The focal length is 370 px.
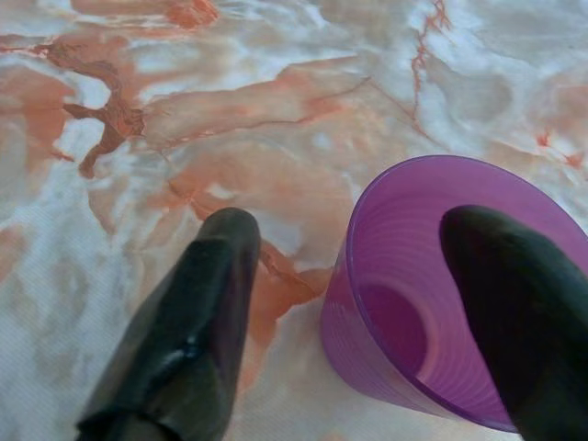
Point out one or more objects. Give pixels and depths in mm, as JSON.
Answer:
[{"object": "single ribbed purple plastic cup", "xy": [413, 303], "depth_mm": 181}]

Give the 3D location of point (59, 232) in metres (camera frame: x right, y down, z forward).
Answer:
(-0.111, 0.006, 0.175)

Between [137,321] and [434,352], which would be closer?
[137,321]

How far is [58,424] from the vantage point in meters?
0.14

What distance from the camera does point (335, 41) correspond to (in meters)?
0.28

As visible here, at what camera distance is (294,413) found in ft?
0.50

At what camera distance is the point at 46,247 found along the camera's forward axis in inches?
6.72

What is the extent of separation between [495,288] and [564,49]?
0.36 meters

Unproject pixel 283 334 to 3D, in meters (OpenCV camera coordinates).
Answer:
(-0.005, 0.051, 0.167)

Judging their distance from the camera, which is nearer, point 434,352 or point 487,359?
point 487,359

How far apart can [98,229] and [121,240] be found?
1.3 cm

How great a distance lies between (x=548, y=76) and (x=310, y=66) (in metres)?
0.20

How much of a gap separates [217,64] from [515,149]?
0.690 ft

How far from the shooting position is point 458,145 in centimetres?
24.4

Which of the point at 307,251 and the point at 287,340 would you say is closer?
the point at 287,340

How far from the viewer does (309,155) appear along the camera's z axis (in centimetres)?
22.1

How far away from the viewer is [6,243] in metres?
0.17

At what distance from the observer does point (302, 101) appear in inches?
9.59
